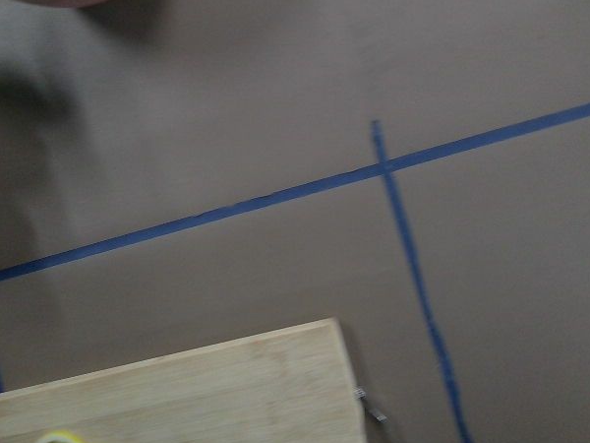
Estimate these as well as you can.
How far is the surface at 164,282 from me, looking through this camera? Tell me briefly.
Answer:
That's 40.0 centimeters.
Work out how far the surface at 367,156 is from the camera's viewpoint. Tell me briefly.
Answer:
I'd say 37.4 centimeters.
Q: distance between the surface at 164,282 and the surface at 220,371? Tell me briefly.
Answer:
Around 9.1 centimeters.
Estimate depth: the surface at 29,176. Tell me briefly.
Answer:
The camera is 41.2 centimeters from the surface at 29,176.
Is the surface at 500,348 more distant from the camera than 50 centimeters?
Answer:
Nope.
